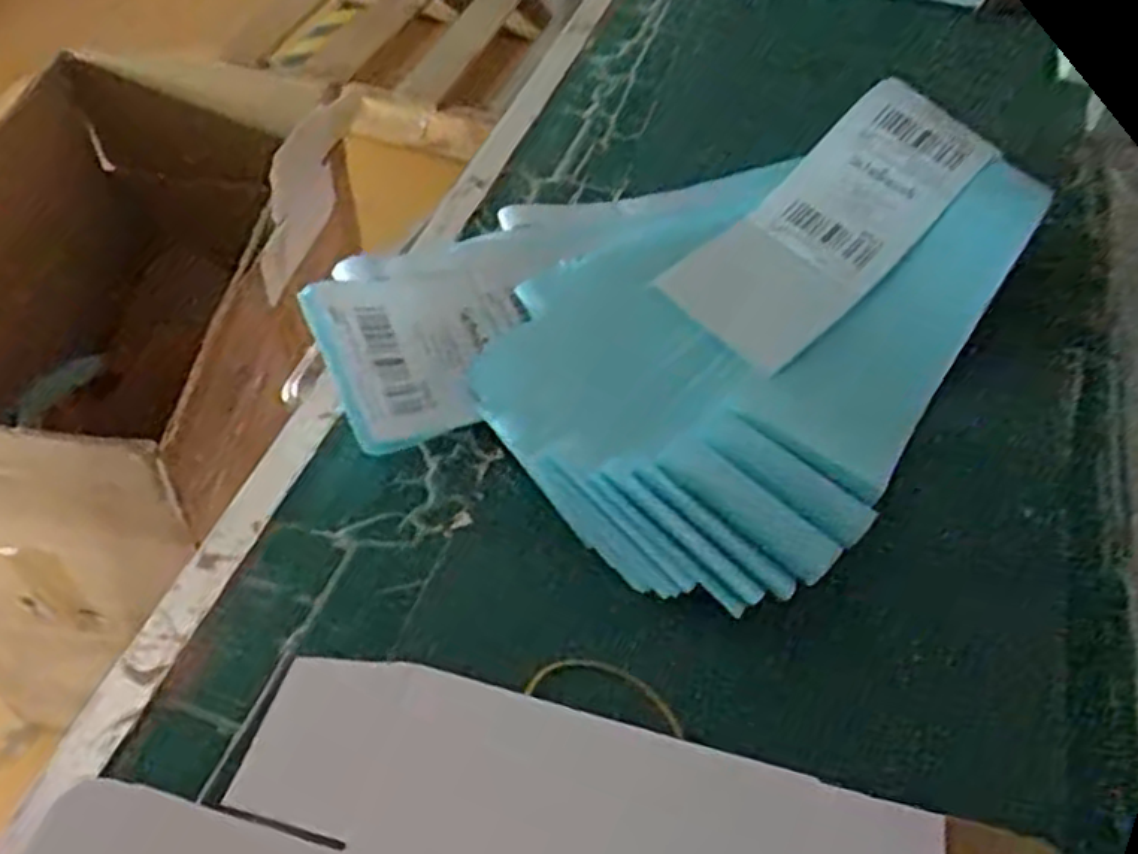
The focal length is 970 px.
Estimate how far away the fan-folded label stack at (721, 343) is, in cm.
51.4
